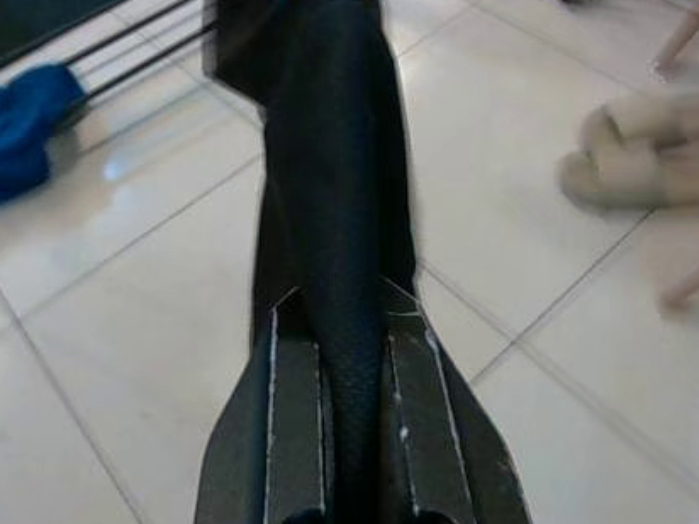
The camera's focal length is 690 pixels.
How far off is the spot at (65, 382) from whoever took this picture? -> Approx. 40.8 inches
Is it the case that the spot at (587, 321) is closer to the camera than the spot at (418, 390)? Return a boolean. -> False
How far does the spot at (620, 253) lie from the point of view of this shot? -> Approx. 43.6 inches
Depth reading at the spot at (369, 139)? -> Approx. 3.8 inches
